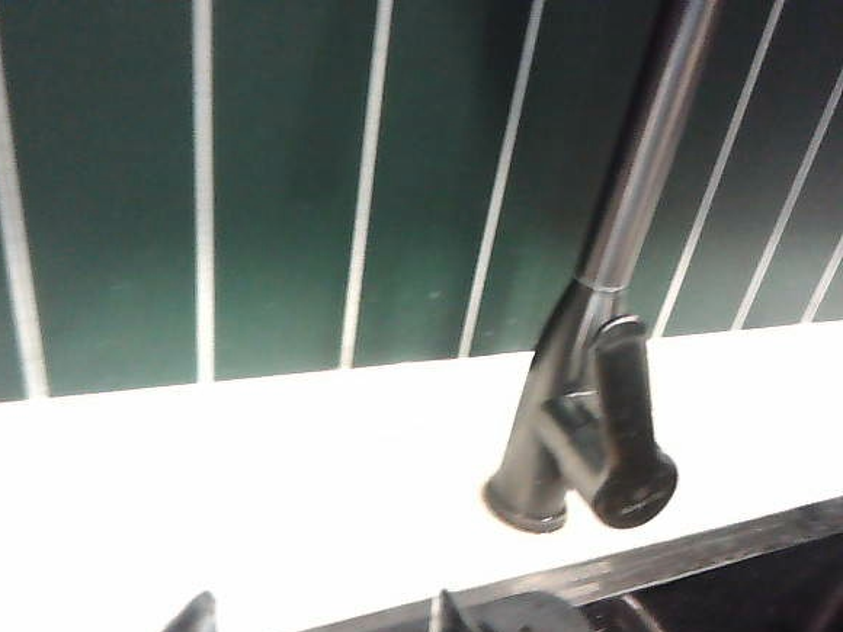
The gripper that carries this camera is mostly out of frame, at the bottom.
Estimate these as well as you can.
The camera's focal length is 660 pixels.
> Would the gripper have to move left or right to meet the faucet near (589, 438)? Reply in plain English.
For alignment with the faucet near (589, 438), the direction of travel is right.
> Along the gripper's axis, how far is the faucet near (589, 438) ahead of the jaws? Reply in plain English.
Along the gripper's pointing direction, the faucet near (589, 438) lies ahead of the fingertips by 183mm.
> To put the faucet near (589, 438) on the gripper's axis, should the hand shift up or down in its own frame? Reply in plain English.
For pointing at the faucet near (589, 438), the required vertical shift in the gripper's own frame is down.
